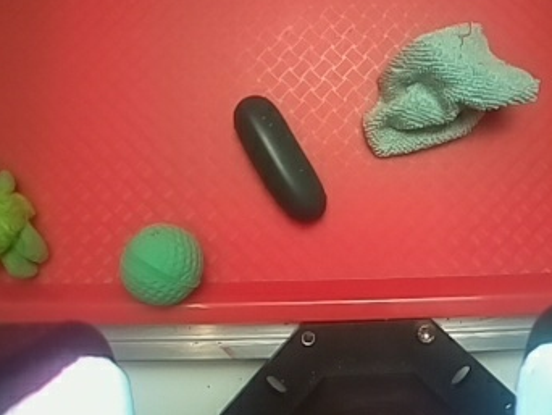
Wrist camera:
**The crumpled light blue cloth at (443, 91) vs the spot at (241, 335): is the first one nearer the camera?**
yep

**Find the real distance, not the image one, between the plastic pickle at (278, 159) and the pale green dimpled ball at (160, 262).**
approx. 7.5 cm

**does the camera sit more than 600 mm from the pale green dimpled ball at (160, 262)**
nope

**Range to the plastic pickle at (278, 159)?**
approx. 26.3 cm

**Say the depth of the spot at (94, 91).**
approx. 28.6 cm

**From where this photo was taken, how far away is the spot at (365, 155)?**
approx. 27.5 cm

